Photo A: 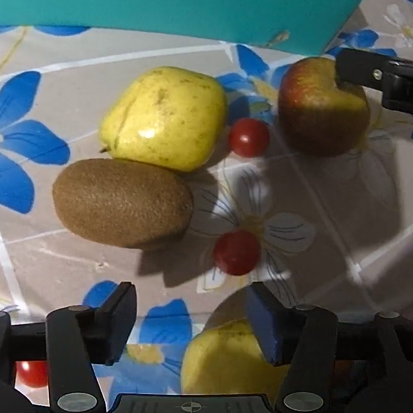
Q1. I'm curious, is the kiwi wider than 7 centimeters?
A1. no

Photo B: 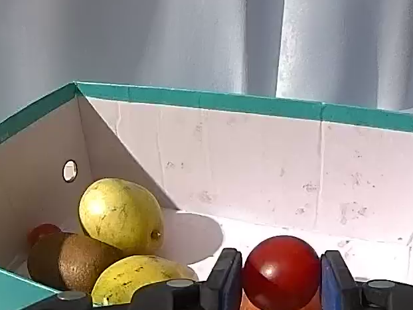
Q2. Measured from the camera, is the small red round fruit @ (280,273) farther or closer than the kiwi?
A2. closer

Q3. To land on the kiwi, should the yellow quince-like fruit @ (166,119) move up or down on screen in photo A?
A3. down

